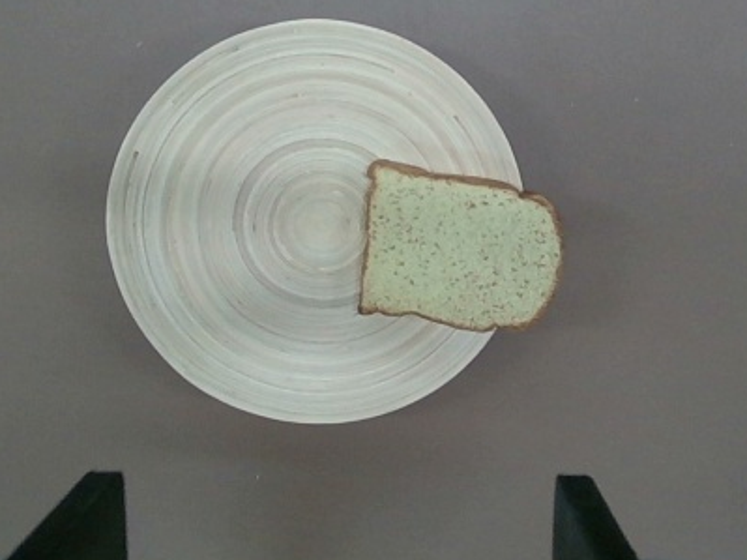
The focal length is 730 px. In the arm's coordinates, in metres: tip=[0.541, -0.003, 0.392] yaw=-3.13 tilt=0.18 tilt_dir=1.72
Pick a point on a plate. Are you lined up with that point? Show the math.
Plate: pixel (240, 169)
Going straight down, the gripper lands at: (362, 163)
Offset right in the image ≈ -0.089 m
Offset up in the image ≈ -0.001 m
Image right, in the arm's axes = (cos(yaw), sin(yaw)) = (cos(-3.13), sin(-3.13)) = (-1.000, -0.012)
Image up, in the arm's axes = (-sin(yaw), cos(yaw)) = (0.012, -1.000)
Move = offset right × image right + offset up × image up = -0.089 × (-1.000, -0.012) + (-0.001) × (0.012, -1.000) = (0.089, 0.002) m
Target = tip + move = (0.541, -0.003) + (0.089, 0.002) = (0.630, -0.001) m
Length of the move = √(0.089² + 0.002²) = 0.089 m
Lined up (within 0.02 m)? 0.089 ≥ 0.02, so no
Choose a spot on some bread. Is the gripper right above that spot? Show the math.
Bread: pixel (465, 251)
Going straight down, the gripper lands at: (362, 163)
Offset right in the image ≈ 0.071 m
Offset up in the image ≈ -0.058 m
Image right, in the arm's axes = (cos(yaw), sin(yaw)) = (cos(-3.13), sin(-3.13)) = (-1.000, -0.012)
Image up, in the arm's axes = (-sin(yaw), cos(yaw)) = (0.012, -1.000)
Move = offset right × image right + offset up × image up = 0.071 × (-1.000, -0.012) + (-0.058) × (0.012, -1.000) = (-0.072, 0.057) m
Target = tip + move = (0.541, -0.003) + (-0.072, 0.057) = (0.469, 0.054) m
Length of the move = √((-0.072)² + 0.057²) = 0.092 m
Lined up (within 0.02 m)? 0.092 ≥ 0.02, so no
